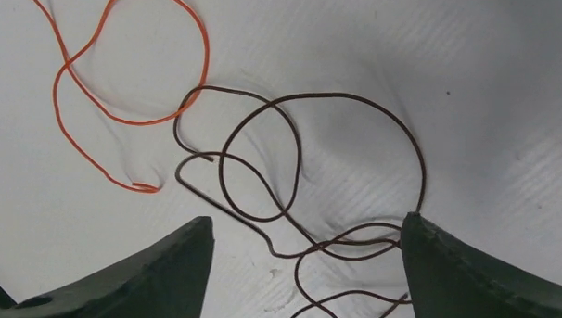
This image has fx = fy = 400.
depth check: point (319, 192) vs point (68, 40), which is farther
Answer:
point (68, 40)
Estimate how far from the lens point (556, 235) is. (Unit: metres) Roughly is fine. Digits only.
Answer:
0.16
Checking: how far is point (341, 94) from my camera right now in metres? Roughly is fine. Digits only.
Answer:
0.18
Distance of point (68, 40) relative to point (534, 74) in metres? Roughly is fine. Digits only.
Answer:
0.24
